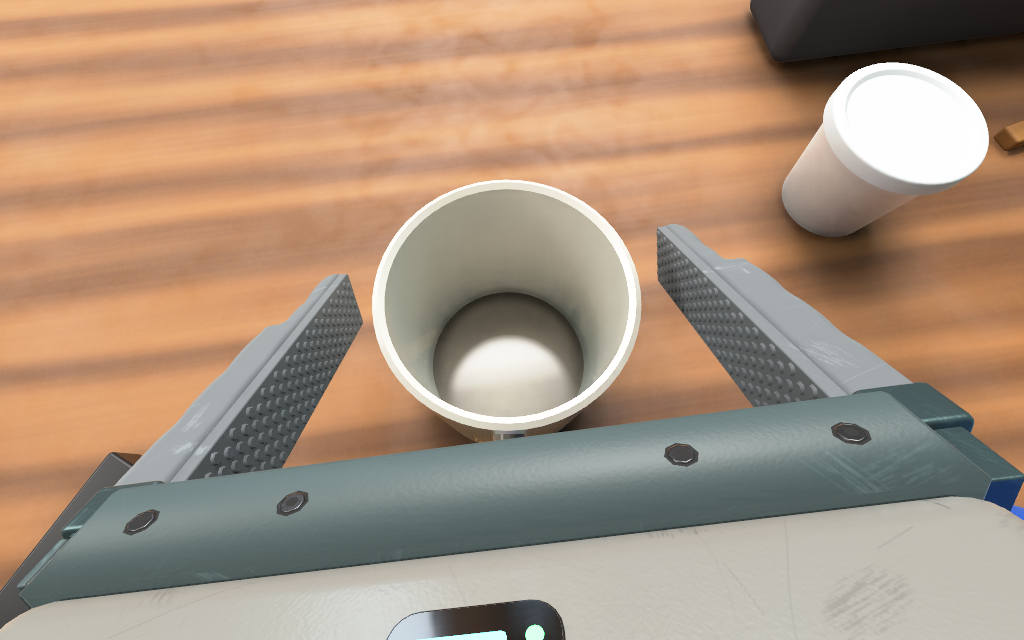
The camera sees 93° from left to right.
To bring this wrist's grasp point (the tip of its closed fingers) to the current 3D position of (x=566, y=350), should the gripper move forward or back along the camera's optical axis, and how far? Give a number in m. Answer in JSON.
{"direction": "forward", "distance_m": 0.047}

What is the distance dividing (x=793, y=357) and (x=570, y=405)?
0.065 m

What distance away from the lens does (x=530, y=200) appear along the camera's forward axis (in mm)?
182

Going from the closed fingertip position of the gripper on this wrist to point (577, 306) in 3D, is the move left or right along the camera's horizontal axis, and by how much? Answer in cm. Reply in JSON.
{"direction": "right", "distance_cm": 3.5}

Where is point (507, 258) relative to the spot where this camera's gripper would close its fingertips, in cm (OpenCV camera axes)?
(0.1, -1.0, 2.1)

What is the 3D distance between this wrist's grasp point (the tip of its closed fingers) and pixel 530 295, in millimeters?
59

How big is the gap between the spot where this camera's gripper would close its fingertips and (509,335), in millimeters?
57

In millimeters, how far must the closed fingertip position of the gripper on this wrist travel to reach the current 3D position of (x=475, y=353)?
61

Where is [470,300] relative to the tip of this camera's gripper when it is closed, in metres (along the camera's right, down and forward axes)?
(-0.019, 0.008, 0.054)

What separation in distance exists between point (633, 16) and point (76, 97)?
37.3 cm

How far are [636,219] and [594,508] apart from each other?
9.67 inches

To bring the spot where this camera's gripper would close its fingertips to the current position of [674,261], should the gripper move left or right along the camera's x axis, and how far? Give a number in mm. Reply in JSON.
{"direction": "right", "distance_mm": 64}

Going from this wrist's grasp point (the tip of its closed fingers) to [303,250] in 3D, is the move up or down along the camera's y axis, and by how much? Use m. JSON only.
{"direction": "up", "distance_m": 0.021}

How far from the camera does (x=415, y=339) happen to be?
21.1 centimetres

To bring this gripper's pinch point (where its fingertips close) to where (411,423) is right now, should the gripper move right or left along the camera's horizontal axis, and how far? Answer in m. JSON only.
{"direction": "left", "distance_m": 0.048}

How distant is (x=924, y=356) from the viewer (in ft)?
0.854

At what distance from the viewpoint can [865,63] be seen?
0.326m

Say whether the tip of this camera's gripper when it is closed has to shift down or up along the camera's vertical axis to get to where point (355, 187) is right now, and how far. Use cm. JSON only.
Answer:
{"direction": "up", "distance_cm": 6.1}

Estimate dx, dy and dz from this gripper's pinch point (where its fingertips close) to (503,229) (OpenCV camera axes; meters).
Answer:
(0.000, -0.019, -0.004)

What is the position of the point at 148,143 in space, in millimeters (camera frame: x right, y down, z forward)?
(-226, -110, 304)
